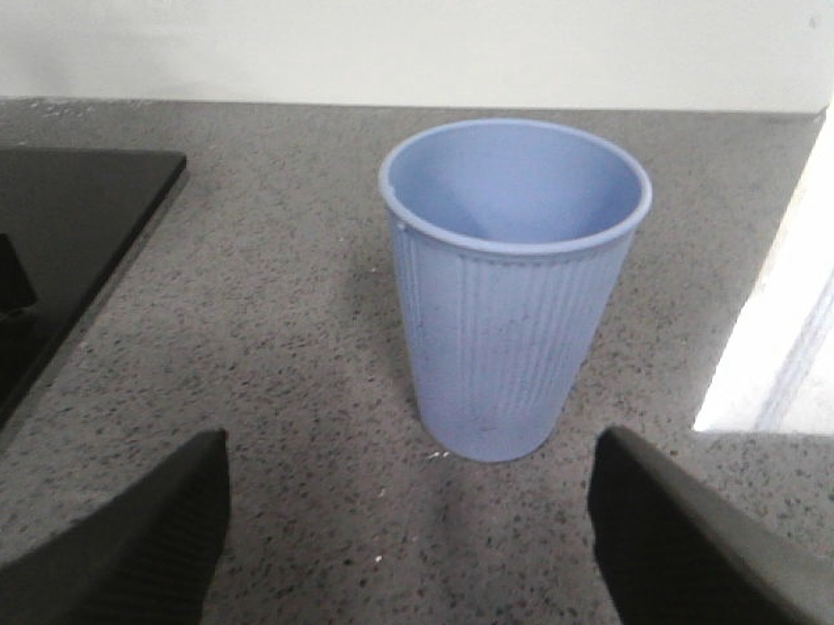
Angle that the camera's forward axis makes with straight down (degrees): 49°
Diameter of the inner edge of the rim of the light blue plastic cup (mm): 76 millimetres
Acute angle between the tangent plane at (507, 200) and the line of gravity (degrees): 12°
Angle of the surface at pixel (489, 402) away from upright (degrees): 8°
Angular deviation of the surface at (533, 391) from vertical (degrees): 7°
